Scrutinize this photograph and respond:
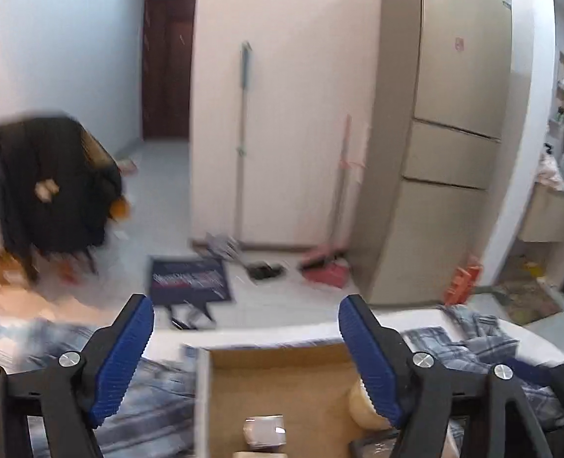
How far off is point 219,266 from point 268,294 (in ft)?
1.120

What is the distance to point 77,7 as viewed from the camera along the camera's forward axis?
162.8 cm

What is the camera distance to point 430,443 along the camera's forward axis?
5.4cm

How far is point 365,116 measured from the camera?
4.935ft

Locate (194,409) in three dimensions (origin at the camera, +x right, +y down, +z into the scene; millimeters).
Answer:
(-84, 187, 262)

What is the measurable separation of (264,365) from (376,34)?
161.2 centimetres

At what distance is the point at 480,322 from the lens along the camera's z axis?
40.4 cm

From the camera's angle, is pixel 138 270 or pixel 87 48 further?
pixel 87 48

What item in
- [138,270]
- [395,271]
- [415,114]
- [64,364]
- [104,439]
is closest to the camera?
[64,364]

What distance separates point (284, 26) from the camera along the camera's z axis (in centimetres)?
126.0

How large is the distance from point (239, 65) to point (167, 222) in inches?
47.91

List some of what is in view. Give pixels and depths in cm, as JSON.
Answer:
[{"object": "box", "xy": [276, 360], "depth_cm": 31.4}, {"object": "silver cylinder", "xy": [264, 431], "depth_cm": 22.5}, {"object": "tin", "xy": [360, 407], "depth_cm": 26.4}]

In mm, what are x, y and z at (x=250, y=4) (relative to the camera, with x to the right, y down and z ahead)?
(-122, -1102, 1185)

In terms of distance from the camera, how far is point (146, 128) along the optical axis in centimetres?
380.8

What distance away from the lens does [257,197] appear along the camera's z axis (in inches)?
65.69

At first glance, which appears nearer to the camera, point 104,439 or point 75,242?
point 104,439

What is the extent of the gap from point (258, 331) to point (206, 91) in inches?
52.44

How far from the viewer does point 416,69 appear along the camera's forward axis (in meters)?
0.992
